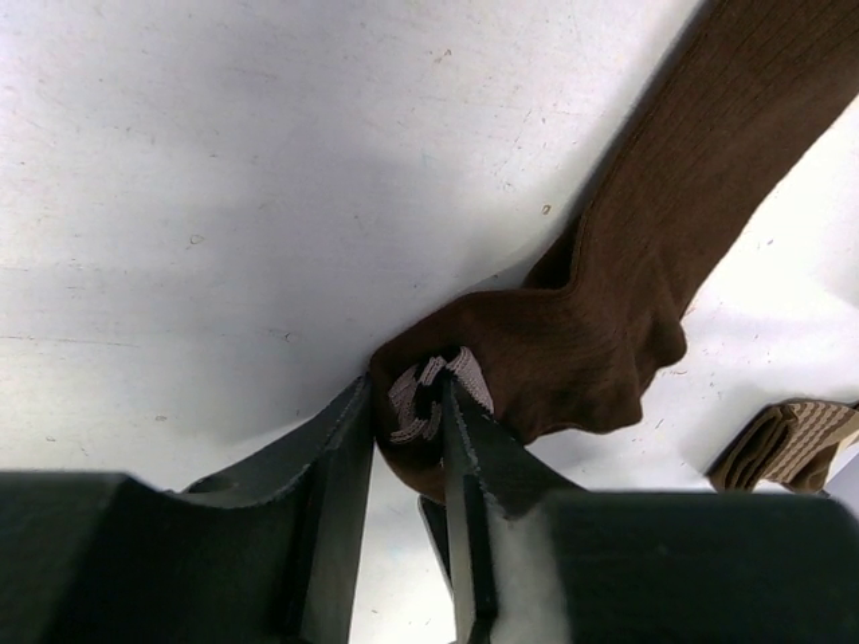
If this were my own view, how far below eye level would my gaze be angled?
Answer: about 43°
